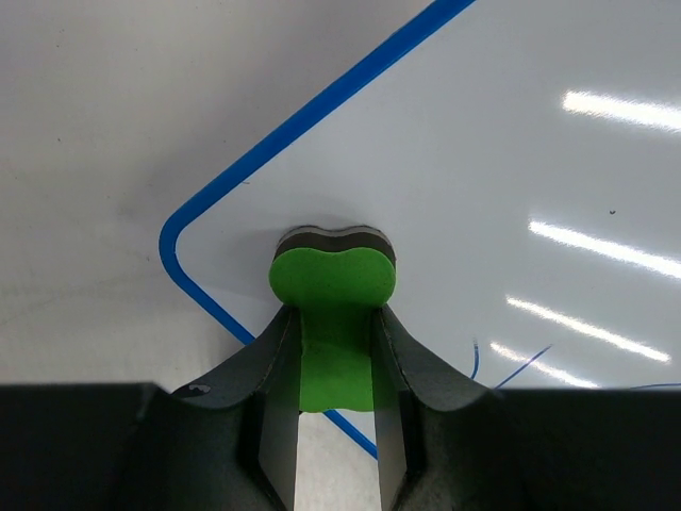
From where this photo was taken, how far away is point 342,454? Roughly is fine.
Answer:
219 millimetres
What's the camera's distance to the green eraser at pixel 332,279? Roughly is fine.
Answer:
126 millimetres
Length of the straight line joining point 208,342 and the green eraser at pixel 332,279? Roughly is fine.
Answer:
84 millimetres
